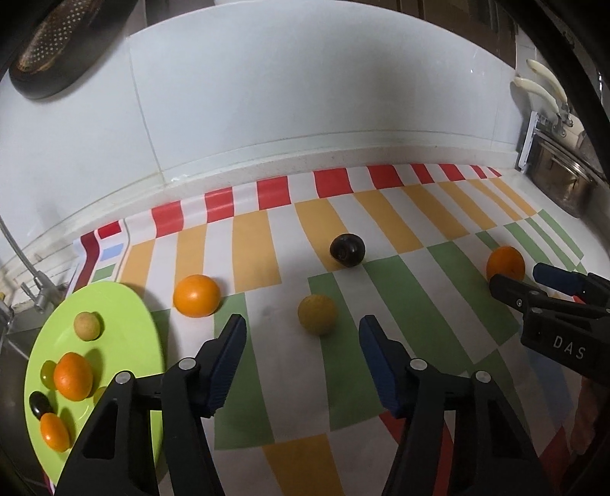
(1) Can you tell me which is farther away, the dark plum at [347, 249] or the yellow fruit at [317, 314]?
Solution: The dark plum.
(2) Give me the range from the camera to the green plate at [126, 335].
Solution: 5.5 in.
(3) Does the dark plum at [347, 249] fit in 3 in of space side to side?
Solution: Yes.
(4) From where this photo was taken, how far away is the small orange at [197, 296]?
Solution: 6.0 in.
